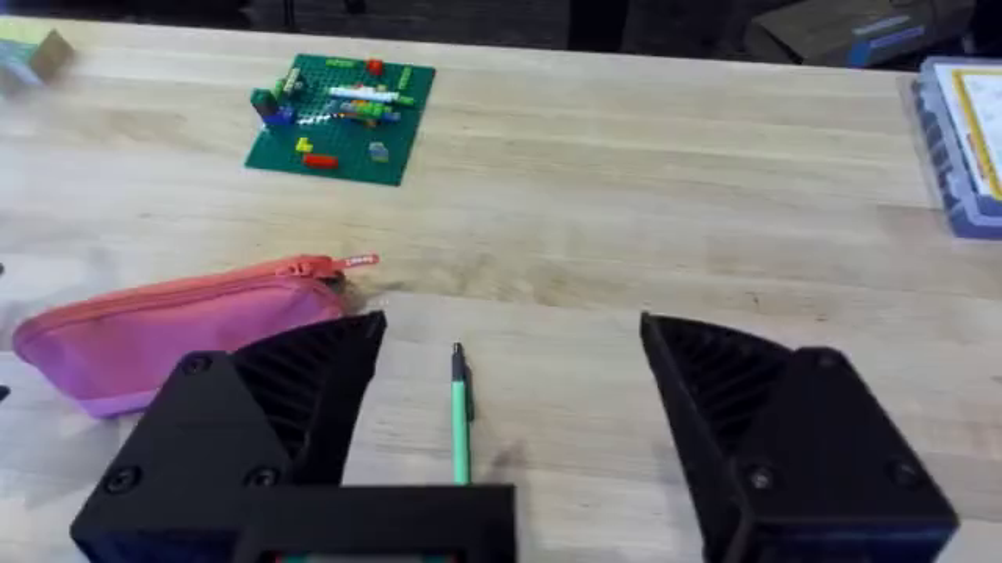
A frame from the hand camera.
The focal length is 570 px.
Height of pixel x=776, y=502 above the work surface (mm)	365
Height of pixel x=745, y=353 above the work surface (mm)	340
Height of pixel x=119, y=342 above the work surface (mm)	76
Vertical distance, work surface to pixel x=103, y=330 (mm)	86
